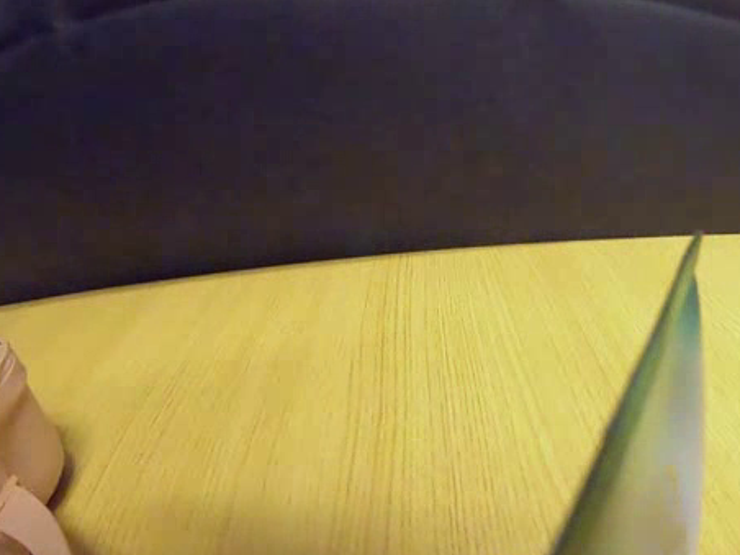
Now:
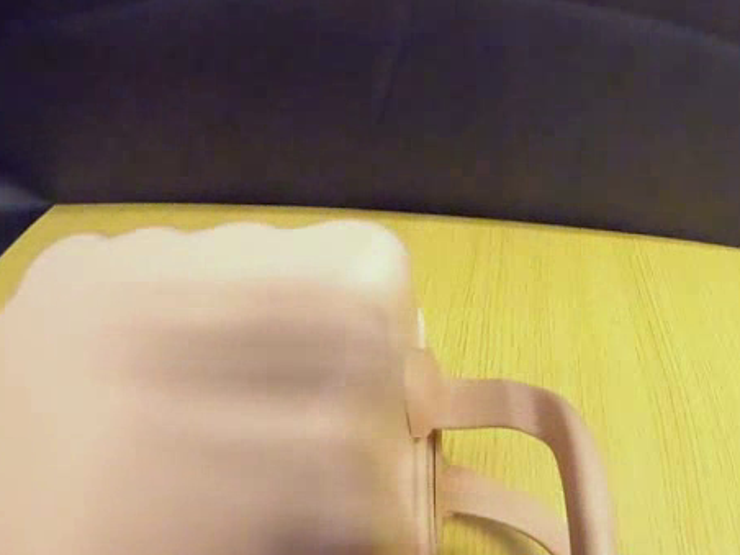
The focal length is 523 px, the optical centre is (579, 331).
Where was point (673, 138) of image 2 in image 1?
[358, 105]
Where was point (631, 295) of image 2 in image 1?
[368, 315]
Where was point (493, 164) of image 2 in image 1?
[189, 188]
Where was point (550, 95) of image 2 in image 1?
[211, 91]
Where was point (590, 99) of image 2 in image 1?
[249, 83]
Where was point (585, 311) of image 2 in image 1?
[300, 339]
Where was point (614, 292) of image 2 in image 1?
[347, 314]
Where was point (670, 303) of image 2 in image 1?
[419, 316]
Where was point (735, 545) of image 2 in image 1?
out of view
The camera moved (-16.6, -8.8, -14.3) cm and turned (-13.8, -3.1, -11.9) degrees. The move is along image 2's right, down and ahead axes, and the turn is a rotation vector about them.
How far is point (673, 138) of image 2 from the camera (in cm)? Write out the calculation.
Match in image 1: (358, 105)
Lens distortion: too large to triangulate
Estimated depth ≈ 40.0 cm
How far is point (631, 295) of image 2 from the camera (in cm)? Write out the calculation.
Match in image 1: (368, 315)
Lens distortion: too large to triangulate
Estimated depth ≈ 48.7 cm
